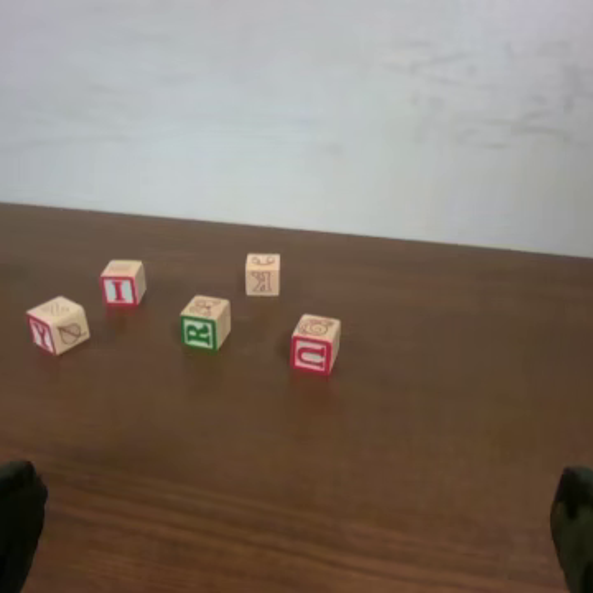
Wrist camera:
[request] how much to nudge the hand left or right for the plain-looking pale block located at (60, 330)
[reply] left 18 cm
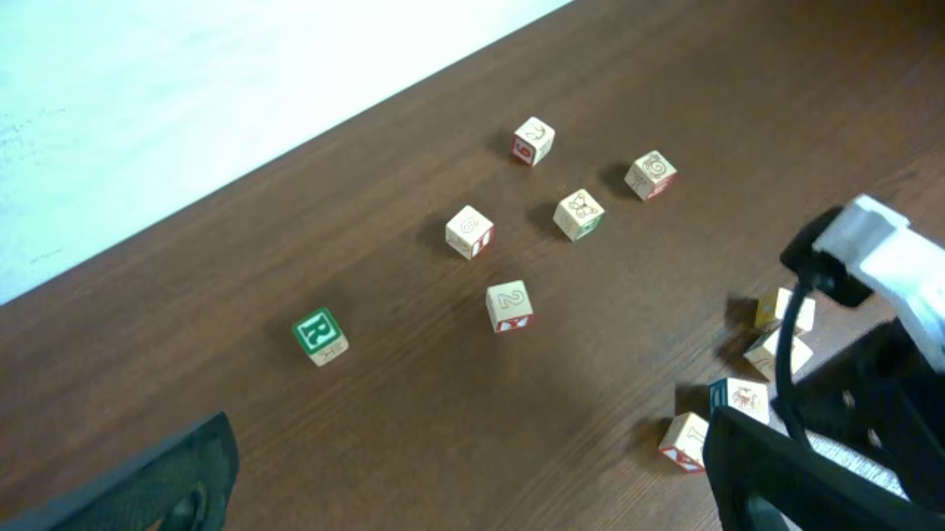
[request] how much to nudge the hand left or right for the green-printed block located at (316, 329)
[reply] left 12 cm
